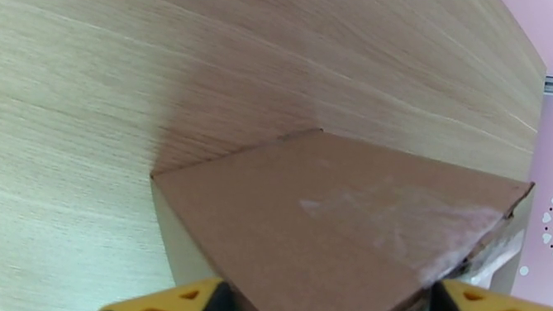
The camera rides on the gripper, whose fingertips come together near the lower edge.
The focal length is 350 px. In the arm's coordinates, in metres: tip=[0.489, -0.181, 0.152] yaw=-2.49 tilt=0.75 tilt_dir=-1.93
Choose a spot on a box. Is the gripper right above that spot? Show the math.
Box: at (330, 232)
Spot straight below the gripper: (335, 295)
Gap right in the image ≈ 0.017 m
Gap up in the image ≈ 0.008 m
Image right, in the arm's axes = (cos(yaw), sin(yaw)) = (cos(-2.49), sin(-2.49)) = (-0.795, -0.606)
Image up, in the arm's axes = (-sin(yaw), cos(yaw)) = (0.606, -0.795)
Move = gap right × image right + gap up × image up = 0.017 × (-0.795, -0.606) + 0.008 × (0.606, -0.795) = (-0.009, -0.017) m
New position = tip + move = (0.489, -0.181) + (-0.009, -0.017) = (0.480, -0.198) m
Distance to move = √((-0.009)² + (-0.017)²) = 0.019 m
Lined up (within 0.02 m)? 0.019 < 0.02, so yes
